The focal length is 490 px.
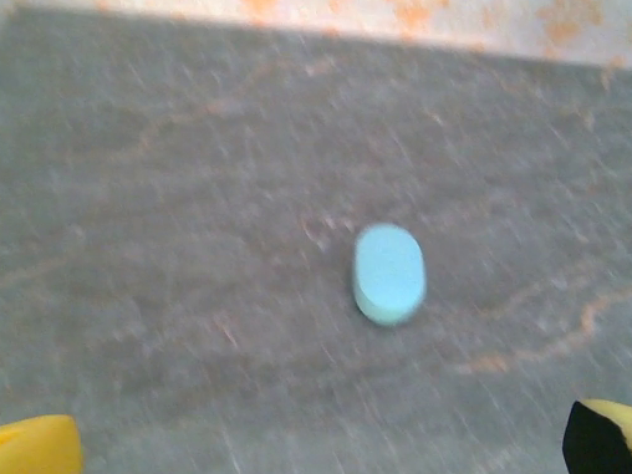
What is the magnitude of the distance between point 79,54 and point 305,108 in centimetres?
19.7

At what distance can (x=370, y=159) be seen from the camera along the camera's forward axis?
14.58 inches

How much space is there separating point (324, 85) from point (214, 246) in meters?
0.184

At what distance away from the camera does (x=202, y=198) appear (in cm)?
33.3

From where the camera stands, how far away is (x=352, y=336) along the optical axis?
0.940ft

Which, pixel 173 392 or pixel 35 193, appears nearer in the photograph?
pixel 173 392

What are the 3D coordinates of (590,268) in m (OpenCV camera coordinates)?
(0.187, 0.021, 0.332)

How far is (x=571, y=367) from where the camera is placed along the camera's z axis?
11.34 inches

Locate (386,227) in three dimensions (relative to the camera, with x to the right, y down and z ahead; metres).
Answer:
(0.044, -0.006, 0.304)

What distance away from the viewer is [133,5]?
44.9 cm

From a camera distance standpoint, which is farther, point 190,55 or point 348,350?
point 190,55

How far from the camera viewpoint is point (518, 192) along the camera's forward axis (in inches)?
14.43

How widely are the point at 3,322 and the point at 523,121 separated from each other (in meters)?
0.406

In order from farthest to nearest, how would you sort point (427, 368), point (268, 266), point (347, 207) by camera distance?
point (347, 207) > point (268, 266) > point (427, 368)

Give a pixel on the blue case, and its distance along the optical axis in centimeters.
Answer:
(388,274), 28.4 centimeters

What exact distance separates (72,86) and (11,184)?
104 millimetres

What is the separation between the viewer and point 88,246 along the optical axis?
0.995ft

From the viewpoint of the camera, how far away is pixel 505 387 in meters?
0.277
